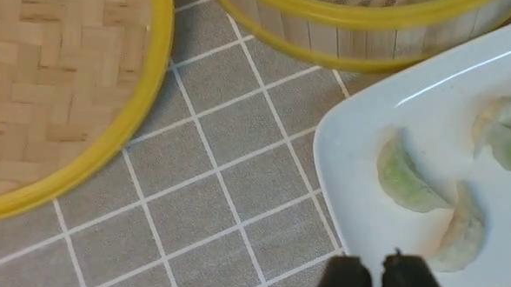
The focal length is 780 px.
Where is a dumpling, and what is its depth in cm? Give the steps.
Position in the image: (404, 184)
Endpoints: (383, 146), (425, 212)
Size in pixels = sqrt((425 - 383)^2 + (212 - 146)^2) = 78 px
Physical size: about 4.6 cm
Depth = focal length * physical size / size in pixels = 780 * 4.6 / 78 = 46.0 cm
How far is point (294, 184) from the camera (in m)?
0.480
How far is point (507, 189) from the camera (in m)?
0.474
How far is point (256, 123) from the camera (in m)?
0.496
